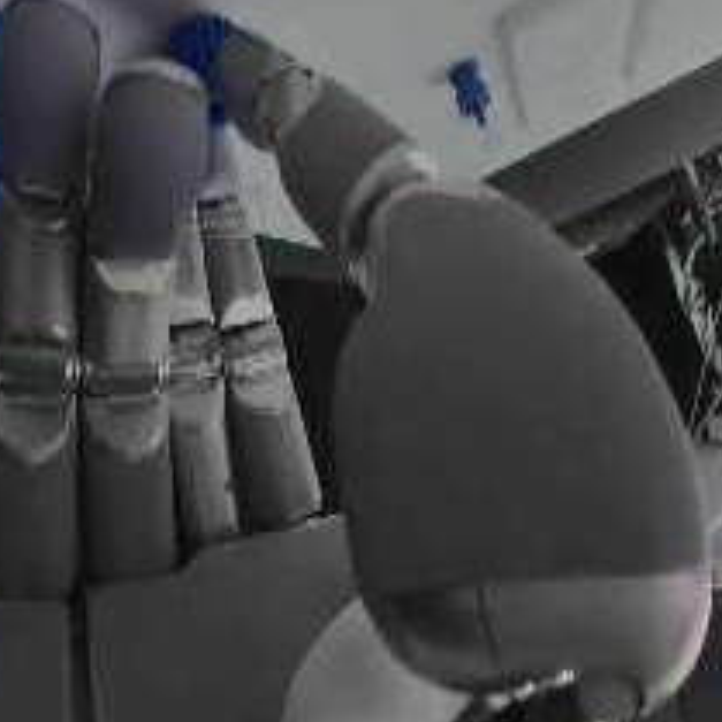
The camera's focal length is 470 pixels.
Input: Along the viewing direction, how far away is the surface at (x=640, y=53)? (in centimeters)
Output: From the viewpoint of this photo, the surface at (x=640, y=53) is 19.6 cm away.
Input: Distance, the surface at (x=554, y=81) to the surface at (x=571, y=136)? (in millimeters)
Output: The real-world distance between the surface at (x=554, y=81) and the surface at (x=571, y=136) is approximately 126 mm.
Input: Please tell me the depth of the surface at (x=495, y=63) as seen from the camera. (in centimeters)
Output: The range from the camera to the surface at (x=495, y=63) is 17.5 cm.
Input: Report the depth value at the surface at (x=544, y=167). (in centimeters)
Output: The surface at (x=544, y=167) appears at a camera distance of 35.0 cm.
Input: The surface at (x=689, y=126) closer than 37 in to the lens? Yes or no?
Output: yes
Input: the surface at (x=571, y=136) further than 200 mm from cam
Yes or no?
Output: yes
